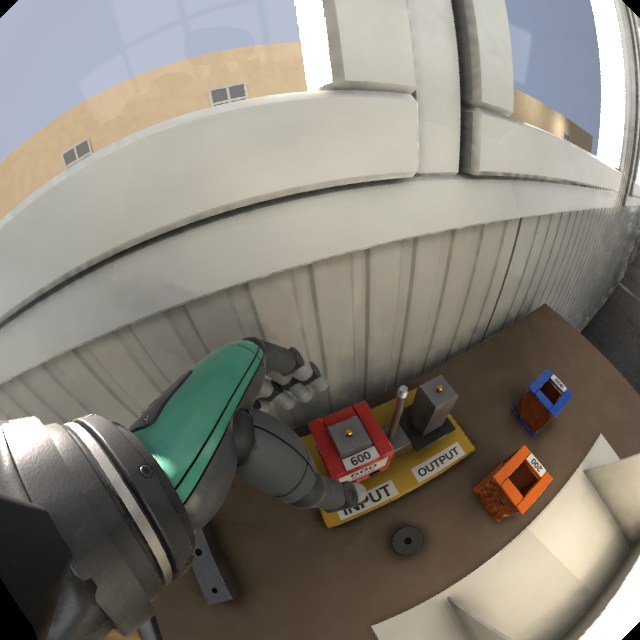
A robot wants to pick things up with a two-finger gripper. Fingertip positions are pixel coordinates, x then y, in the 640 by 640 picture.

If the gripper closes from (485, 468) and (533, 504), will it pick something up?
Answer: Yes

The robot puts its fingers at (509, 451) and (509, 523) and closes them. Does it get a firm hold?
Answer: Yes

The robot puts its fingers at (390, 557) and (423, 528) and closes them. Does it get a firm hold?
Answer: Yes

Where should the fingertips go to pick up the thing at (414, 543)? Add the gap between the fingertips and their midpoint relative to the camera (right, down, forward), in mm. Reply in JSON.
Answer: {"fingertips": [[404, 518], [406, 564]], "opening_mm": 56, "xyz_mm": [92, 238, 204]}

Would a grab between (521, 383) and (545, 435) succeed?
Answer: Yes

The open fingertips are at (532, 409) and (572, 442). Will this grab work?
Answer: No

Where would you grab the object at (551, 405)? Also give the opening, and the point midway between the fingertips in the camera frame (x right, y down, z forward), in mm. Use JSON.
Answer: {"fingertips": [[523, 385], [560, 420]], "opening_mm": 82, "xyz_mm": [310, 116, 266]}

